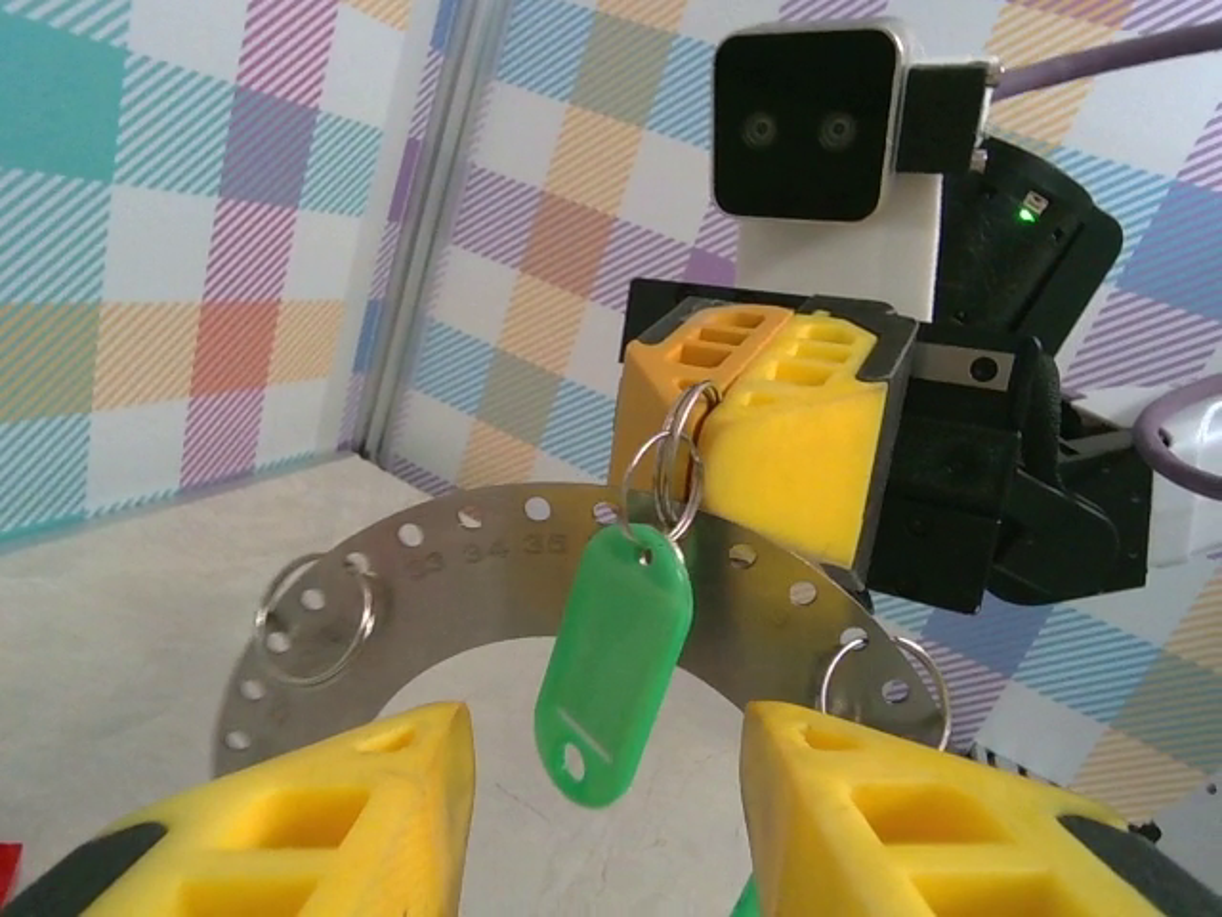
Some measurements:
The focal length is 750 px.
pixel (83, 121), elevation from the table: 0.289 metres.
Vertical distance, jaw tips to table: 0.299 metres.
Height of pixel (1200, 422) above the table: 0.356 metres.
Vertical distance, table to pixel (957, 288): 0.368 metres.
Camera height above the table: 0.360 metres.
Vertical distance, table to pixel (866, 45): 0.406 metres.
